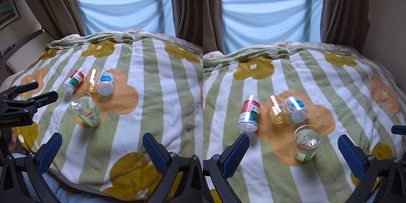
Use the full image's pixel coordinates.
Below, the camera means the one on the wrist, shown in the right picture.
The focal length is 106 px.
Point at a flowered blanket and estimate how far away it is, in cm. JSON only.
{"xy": [311, 82], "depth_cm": 49.9}
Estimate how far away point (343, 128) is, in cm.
33.1
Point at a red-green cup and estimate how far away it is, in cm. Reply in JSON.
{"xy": [249, 113], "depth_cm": 29.8}
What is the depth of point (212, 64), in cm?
54.1
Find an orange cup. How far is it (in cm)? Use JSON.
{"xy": [276, 109], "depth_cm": 32.3}
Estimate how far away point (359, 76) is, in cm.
52.1
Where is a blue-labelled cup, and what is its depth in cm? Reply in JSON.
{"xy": [296, 108], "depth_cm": 31.8}
